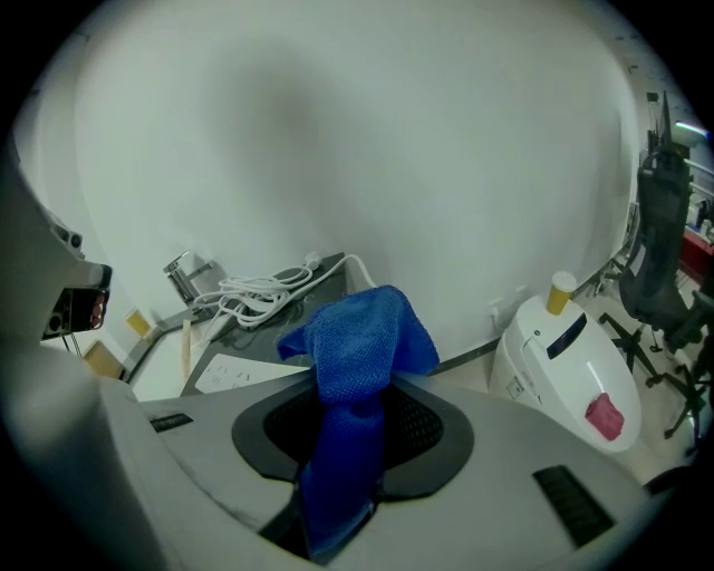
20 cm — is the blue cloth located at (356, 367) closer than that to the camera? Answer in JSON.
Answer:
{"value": true}
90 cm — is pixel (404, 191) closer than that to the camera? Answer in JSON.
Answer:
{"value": true}
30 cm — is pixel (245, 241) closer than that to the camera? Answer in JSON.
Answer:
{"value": false}
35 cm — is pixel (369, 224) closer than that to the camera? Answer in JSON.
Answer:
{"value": false}
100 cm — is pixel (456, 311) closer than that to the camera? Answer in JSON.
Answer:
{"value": true}
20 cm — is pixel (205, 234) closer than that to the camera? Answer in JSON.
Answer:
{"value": false}
